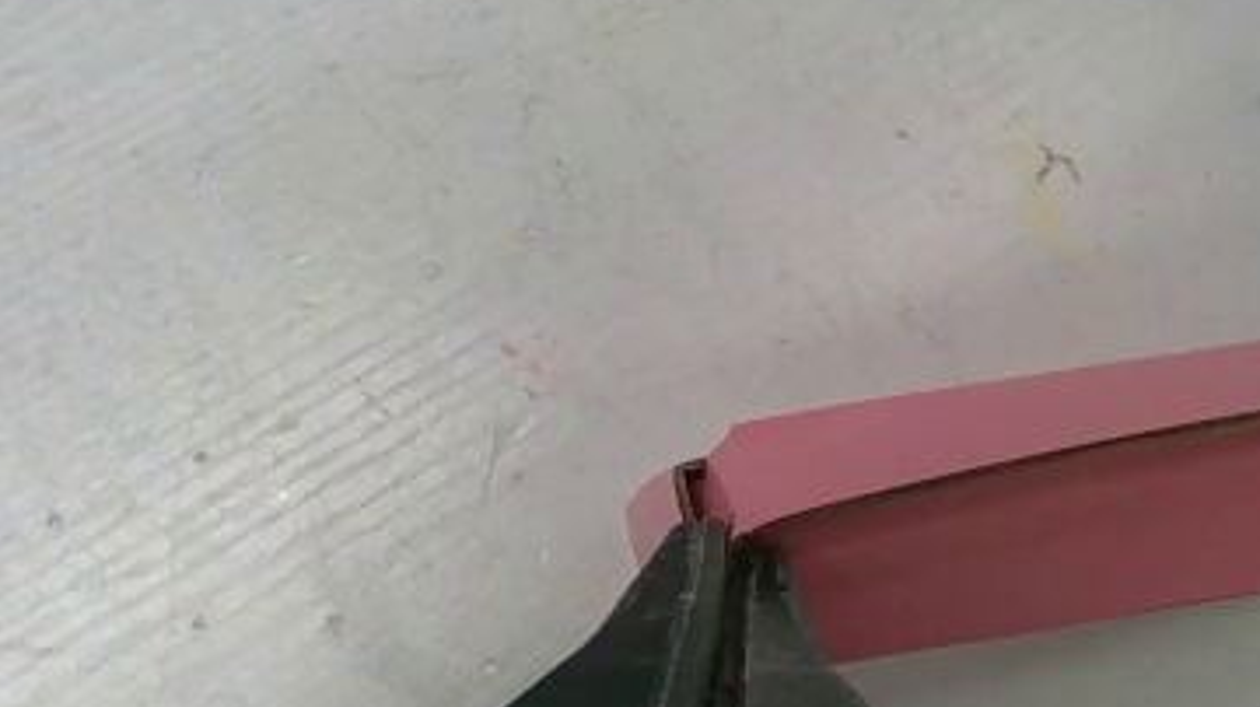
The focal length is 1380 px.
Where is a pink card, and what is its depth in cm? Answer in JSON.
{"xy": [1212, 474], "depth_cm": 15.6}
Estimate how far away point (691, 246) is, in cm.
23.4
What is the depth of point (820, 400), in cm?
23.4
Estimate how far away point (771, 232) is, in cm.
23.7
